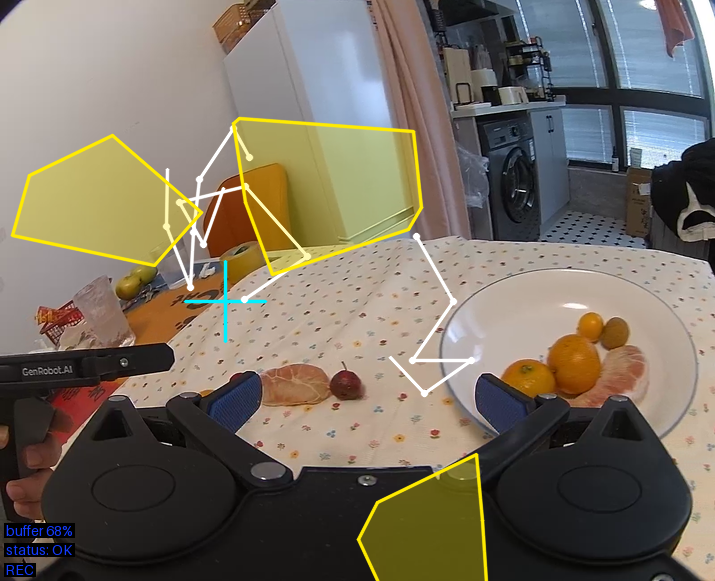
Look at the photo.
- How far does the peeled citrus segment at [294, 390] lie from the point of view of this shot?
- 277 mm
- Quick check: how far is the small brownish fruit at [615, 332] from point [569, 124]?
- 2682 mm
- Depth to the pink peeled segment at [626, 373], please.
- 177 mm
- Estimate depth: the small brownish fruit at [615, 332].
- 214 mm
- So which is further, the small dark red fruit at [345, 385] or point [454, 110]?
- point [454, 110]
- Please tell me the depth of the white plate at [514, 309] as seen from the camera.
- 283 mm
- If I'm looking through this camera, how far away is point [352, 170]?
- 1021 mm
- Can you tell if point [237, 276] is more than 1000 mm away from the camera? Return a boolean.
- false
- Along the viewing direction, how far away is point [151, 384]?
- 344 mm
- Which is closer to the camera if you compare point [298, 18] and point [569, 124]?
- point [298, 18]
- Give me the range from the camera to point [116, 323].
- 433 mm
